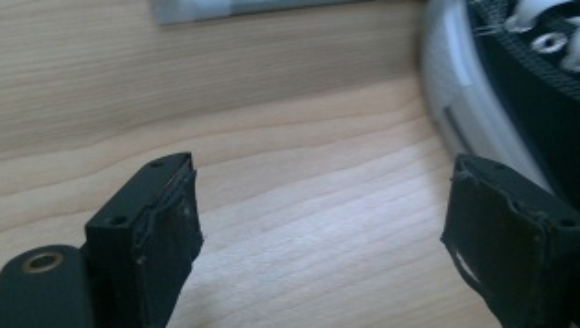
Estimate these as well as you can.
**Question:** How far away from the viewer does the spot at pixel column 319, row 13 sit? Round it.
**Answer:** Around 9in.

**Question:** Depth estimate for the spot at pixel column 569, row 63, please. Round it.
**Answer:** Around 6in.

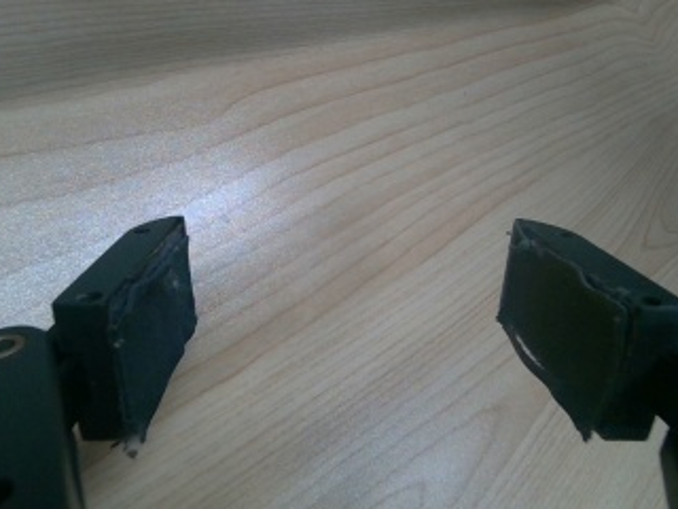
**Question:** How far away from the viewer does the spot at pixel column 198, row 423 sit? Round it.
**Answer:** Around 4in.

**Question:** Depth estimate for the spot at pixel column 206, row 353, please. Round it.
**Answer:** Around 4in.

